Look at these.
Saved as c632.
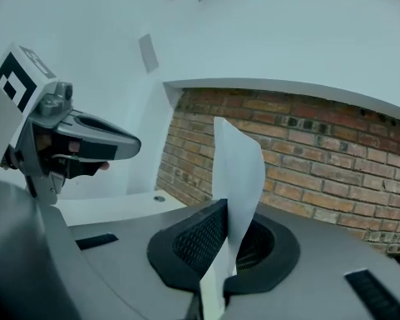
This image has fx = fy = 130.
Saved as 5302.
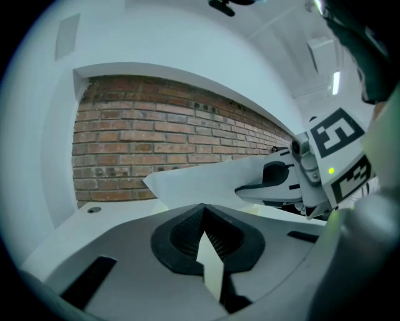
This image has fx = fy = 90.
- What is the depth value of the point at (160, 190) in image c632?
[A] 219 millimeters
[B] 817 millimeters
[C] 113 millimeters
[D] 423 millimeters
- B
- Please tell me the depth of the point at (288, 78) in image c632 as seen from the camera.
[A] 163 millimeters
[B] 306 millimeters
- B
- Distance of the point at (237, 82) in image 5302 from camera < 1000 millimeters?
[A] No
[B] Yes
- B
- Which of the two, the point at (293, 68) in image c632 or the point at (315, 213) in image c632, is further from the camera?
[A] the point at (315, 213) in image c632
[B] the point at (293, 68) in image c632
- A
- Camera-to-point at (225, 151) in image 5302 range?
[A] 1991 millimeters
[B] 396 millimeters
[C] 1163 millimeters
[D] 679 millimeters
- D
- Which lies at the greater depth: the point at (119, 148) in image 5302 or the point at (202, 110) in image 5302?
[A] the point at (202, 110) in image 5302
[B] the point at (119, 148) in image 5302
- A
